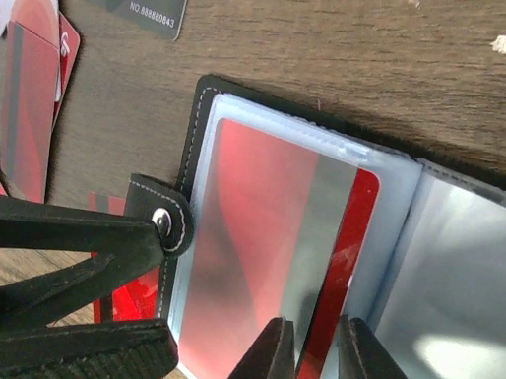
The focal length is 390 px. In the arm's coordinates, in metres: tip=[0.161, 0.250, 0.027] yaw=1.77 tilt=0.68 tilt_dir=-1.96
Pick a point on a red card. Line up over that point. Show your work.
Red card: at (28, 109)
Going straight down, the gripper lands at: (321, 337)
Gap right in the picture ≈ -0.186 m
Gap up in the picture ≈ 0.074 m
Picture right, in the arm's axes = (cos(yaw), sin(yaw)) = (cos(1.77), sin(1.77)) = (-0.198, 0.980)
Picture up, in the arm's axes = (-sin(yaw), cos(yaw)) = (-0.980, -0.198)
Move = gap right · picture right + gap up · picture up = -0.186 · (-0.198, 0.980) + 0.074 · (-0.980, -0.198) = (-0.036, -0.197) m
Goal = tip + move = (0.161, 0.250) + (-0.036, -0.197) = (0.125, 0.053) m
Length of the move = √((-0.036)² + (-0.197)²) = 0.200 m
Lined up to begin with (within 0.02 m)? 0.200 ≥ 0.02, so no
